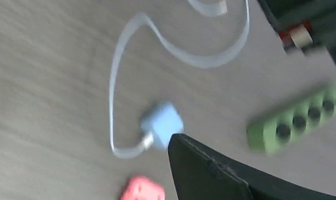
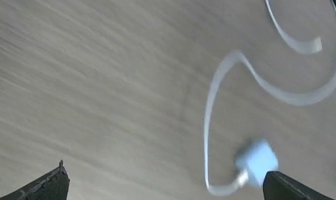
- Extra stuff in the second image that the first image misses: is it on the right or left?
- left
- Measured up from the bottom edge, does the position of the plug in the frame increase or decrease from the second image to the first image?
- increase
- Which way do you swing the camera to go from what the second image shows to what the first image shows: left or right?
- right
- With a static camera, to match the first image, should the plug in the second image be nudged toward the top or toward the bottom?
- toward the top
